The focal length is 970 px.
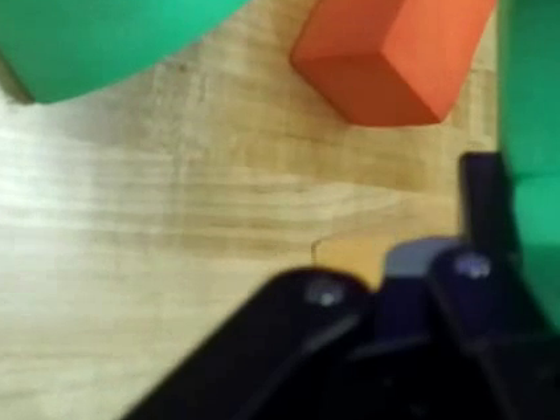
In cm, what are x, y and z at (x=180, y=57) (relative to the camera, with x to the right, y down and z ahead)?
(-2.6, -4.1, 26.6)

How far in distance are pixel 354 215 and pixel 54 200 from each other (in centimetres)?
10.4

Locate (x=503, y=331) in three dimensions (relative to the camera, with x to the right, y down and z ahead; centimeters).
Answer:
(2.4, 1.3, 10.5)

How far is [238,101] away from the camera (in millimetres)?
281

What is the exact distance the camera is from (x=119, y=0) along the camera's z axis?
215mm

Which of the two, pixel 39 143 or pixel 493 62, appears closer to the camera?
pixel 39 143

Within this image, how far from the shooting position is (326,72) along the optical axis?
11.34 inches

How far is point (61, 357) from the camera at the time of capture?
0.813ft

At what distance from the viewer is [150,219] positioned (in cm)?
26.2

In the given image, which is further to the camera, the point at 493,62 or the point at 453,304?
the point at 493,62

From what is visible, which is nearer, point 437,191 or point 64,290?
point 64,290

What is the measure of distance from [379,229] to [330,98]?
5.0 cm

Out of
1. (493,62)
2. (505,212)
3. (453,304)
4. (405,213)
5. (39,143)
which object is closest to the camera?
(453,304)

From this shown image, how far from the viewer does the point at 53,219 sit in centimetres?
24.5

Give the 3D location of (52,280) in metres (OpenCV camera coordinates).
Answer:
(-0.053, 0.016, 0.245)

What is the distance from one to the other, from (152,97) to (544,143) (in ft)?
0.443

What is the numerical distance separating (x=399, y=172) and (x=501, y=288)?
0.213m

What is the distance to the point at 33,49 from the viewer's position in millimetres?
223

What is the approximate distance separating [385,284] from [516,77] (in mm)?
42

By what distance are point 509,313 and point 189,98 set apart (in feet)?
0.558

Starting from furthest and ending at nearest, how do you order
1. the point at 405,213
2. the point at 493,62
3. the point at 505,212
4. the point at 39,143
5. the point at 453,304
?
the point at 493,62 > the point at 405,213 > the point at 39,143 > the point at 505,212 > the point at 453,304

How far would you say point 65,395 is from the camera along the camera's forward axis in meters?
0.250

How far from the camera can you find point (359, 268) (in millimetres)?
305
